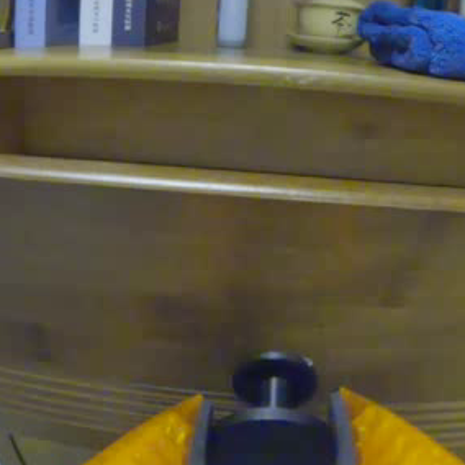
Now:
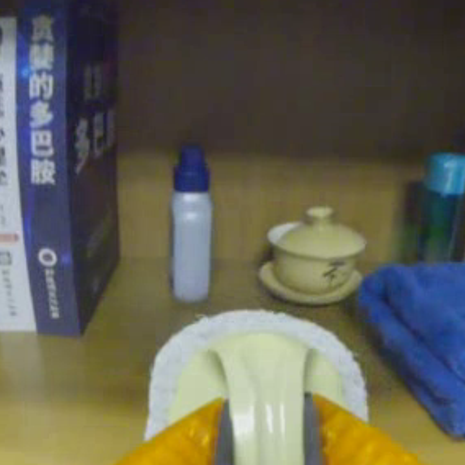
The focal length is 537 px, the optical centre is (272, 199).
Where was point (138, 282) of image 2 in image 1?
[191, 39]
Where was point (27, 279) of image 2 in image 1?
[111, 0]
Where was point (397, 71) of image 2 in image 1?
out of view
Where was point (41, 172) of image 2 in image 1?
out of view
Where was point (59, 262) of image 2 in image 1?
out of view
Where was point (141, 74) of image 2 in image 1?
out of view
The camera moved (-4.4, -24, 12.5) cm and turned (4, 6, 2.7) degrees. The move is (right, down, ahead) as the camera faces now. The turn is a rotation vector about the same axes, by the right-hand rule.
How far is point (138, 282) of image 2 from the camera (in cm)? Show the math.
In image 1: (191, 39)
Lens distortion: too large to triangulate
Depth by eye: about 46.3 cm
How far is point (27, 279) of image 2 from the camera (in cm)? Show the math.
In image 1: (111, 0)
Lens distortion: too large to triangulate
Depth by eye: about 34.4 cm
